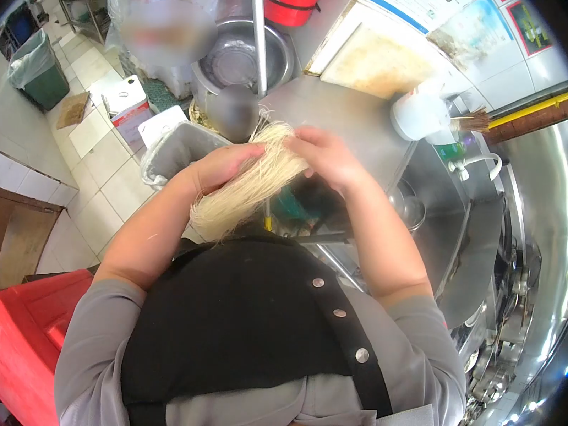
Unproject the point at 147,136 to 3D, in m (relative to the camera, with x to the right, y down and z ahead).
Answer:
(-0.630, -0.367, 0.832)

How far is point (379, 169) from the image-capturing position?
57.5cm

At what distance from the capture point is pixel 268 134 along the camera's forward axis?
329 mm

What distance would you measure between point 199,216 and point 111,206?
112.4 cm

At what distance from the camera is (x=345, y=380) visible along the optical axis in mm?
140

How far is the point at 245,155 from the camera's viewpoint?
0.31 m

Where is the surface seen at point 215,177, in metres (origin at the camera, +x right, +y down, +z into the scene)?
(-0.100, -0.052, 0.307)

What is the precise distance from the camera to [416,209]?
88.4cm

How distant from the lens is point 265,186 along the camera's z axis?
33.0cm

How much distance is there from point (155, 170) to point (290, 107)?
1.678ft

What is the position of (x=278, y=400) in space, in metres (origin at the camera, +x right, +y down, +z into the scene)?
(-0.001, 0.133, 0.112)

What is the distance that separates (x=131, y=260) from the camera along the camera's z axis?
243 millimetres

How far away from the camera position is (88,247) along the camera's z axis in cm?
96.1

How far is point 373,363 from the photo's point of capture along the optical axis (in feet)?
0.50

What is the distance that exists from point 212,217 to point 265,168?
0.360ft
